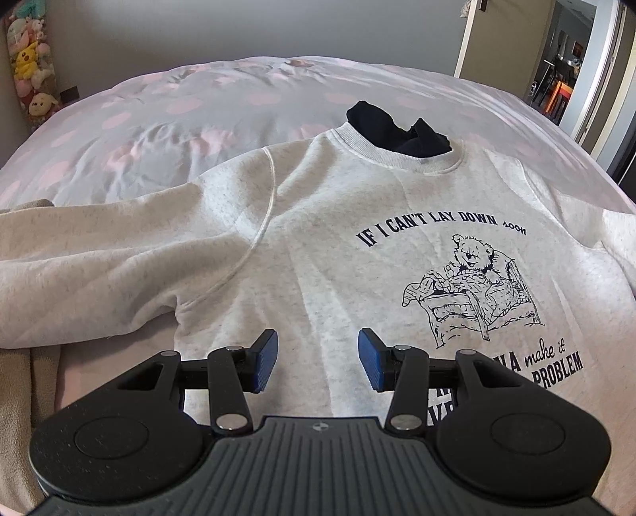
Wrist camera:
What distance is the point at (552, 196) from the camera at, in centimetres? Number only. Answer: 34.7
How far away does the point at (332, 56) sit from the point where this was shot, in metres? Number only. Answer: 1.316
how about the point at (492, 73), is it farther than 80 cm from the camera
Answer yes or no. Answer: yes
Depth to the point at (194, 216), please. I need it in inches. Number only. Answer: 11.0
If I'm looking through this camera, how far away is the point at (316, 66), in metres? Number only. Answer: 0.675
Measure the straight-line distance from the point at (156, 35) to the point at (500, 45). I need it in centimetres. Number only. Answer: 196.2
